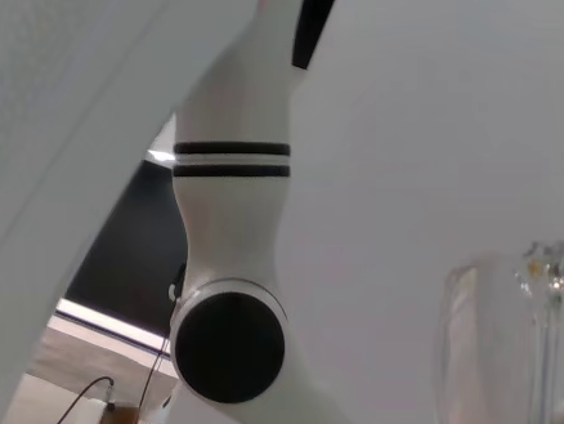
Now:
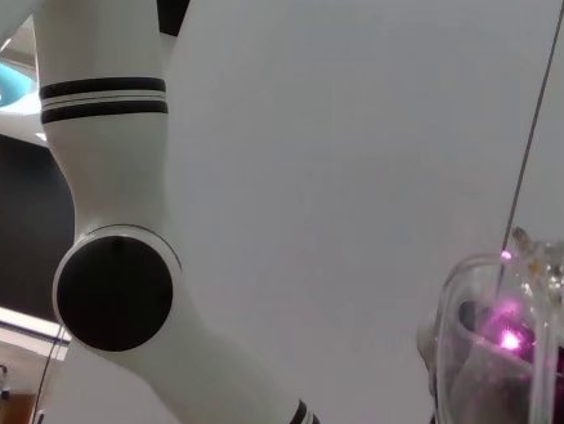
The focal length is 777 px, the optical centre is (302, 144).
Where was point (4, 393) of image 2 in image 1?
[110, 405]
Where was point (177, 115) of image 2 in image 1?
[297, 158]
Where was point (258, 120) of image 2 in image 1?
[376, 167]
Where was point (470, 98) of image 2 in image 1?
out of view
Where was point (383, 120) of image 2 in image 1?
[505, 174]
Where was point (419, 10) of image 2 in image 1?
[548, 63]
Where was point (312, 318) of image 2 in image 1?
[423, 373]
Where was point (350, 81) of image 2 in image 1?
[473, 133]
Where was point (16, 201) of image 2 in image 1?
[128, 215]
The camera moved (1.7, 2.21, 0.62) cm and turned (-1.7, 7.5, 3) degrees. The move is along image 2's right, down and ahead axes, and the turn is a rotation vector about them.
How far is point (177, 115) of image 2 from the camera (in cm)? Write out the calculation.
Match in image 1: (297, 158)
Lens distortion: small
Corrected for the turn = (297, 158) rotated by (1.7, -7.5, -3) degrees = (195, 138)
Disparity in y = 138 - 115 = 23 px
Pixels from centre = 138 - 144 = -6 px
Depth = (focal length · move down - pixels from centre · move ahead) / disparity = (777 · 2.21 - (-6) · 0.62) / 23 = (1717.17 - (-3.72)) / 23 = 1720.89 / 23 = 74.8 cm
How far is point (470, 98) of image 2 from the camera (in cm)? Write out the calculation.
Match in image 1: out of view, so can't triangulate
Estimated depth ≈ 77.3 cm
